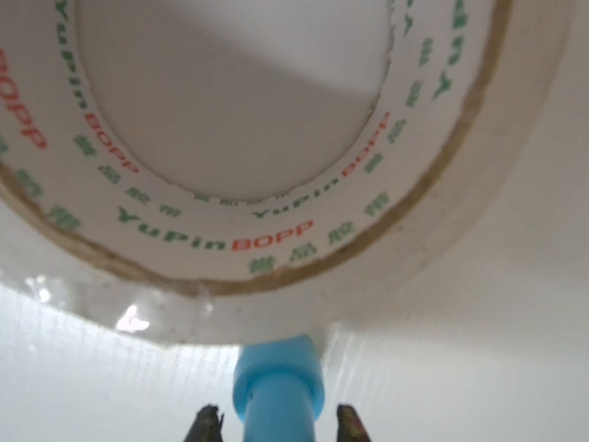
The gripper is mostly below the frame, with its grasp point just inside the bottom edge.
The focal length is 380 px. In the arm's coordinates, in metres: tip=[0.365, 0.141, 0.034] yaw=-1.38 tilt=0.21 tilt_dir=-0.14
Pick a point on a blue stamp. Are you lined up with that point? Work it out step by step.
Blue stamp: at (276, 435)
Where the gripper would land: (281, 433)
Gap right in the image ≈ -0.002 m
Gap up in the image ≈ 0.011 m
Image right, in the arm's axes = (cos(yaw), sin(yaw)) = (cos(-1.38), sin(-1.38)) = (0.190, -0.982)
Image up, in the arm's axes = (-sin(yaw), cos(yaw)) = (0.982, 0.190)
Move = gap right × image right + gap up × image up = -0.002 × (0.190, -0.982) + 0.011 × (0.982, 0.190) = (0.010, 0.004) m
Target = tip + move = (0.365, 0.141) + (0.010, 0.004) = (0.375, 0.145) m
Distance to move = √(0.010² + 0.004²) = 0.011 m
Lined up (within 0.02 m)? 0.011 < 0.02, so yes
